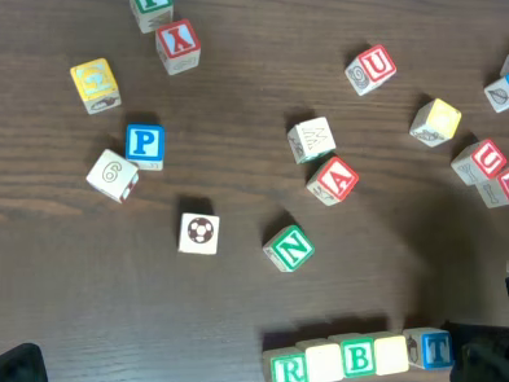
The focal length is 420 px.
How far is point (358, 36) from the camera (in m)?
0.426
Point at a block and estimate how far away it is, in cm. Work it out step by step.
Location: (93, 79)
Edge pixels: (87, 63), (106, 109)
Size in the image = √((106 − 87)² + (109 − 63)²) = 50 px
Physical size ≈ 3.9 cm
Distance from the camera = focal length × physical size / size in the image = 420 × 3.9 / 50 = 32.8 cm
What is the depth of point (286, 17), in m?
0.413
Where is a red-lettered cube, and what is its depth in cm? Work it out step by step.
Location: (336, 179)
Edge pixels: (318, 199), (347, 167)
Size in the image = √((347 − 318)² + (199 − 167)²) = 43 px
Physical size ≈ 3.8 cm
Distance from the camera = focal length × physical size / size in the image = 420 × 3.8 / 43 = 37.1 cm
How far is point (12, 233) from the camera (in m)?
0.342
